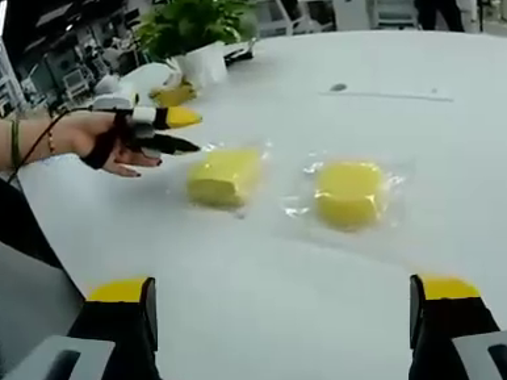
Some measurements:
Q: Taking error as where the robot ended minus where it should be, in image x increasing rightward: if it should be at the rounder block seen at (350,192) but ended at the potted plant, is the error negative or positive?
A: negative
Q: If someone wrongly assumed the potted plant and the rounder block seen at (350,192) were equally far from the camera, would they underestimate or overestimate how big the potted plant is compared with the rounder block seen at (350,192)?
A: underestimate
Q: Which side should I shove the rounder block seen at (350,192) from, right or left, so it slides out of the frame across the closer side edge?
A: left
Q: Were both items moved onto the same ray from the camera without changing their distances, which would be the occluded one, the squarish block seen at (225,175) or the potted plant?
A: the potted plant
